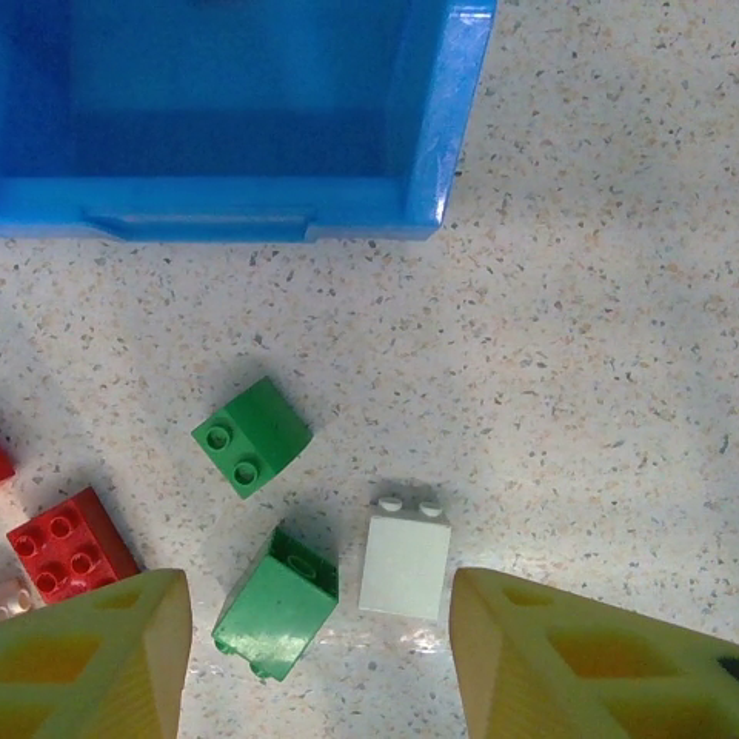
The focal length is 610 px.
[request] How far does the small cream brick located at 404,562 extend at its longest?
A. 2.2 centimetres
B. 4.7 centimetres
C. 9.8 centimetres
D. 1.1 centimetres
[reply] B
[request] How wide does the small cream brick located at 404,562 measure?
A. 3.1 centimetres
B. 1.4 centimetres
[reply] A
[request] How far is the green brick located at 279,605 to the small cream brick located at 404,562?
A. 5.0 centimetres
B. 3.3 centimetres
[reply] A
